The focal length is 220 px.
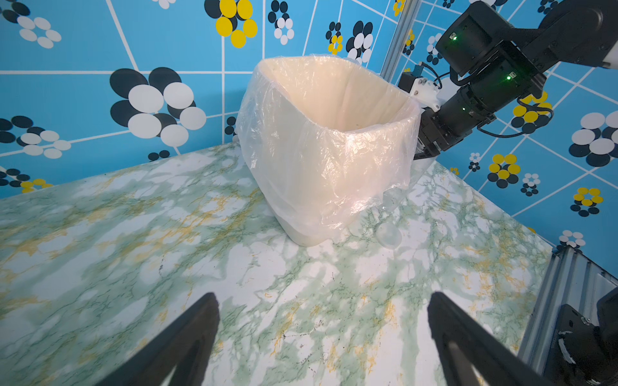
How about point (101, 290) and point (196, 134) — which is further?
point (196, 134)

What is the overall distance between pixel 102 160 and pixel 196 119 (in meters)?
0.199

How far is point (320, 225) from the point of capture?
270 mm

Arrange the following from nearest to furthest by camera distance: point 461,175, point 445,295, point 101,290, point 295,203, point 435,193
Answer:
1. point 445,295
2. point 295,203
3. point 101,290
4. point 435,193
5. point 461,175

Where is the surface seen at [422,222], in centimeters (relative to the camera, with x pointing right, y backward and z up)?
(26.1, -54.7, -9.6)

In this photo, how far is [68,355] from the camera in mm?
267

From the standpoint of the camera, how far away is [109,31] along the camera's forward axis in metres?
0.353

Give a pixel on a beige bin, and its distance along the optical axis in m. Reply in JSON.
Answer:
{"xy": [320, 173], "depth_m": 0.240}

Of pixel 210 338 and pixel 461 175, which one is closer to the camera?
pixel 210 338

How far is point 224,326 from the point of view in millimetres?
318

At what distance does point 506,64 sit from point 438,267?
369 millimetres

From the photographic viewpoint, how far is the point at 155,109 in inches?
18.11

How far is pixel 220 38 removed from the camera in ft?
1.495

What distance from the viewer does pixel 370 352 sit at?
335mm

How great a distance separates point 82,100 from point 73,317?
330mm

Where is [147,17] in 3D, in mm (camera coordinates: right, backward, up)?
(-297, -370, 263)

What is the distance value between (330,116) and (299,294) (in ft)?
1.078

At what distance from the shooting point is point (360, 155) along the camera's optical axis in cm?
24.3
